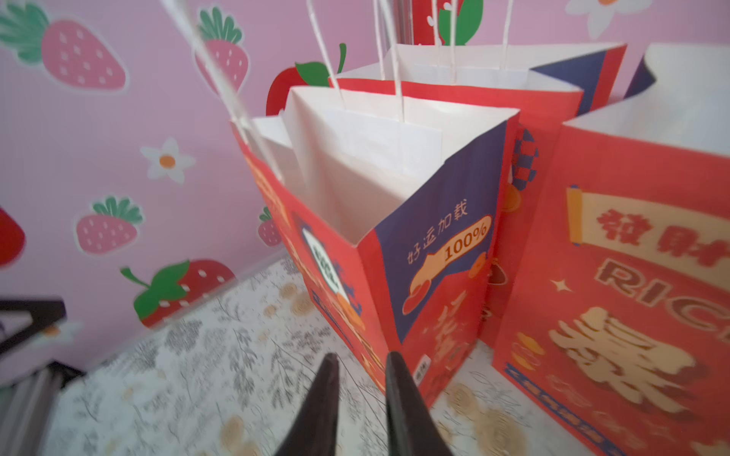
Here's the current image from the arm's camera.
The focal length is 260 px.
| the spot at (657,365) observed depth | 0.138 m. |
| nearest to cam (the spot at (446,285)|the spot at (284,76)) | The spot at (446,285). |
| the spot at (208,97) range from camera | 0.358 m. |
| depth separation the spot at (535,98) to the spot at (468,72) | 0.062 m. |
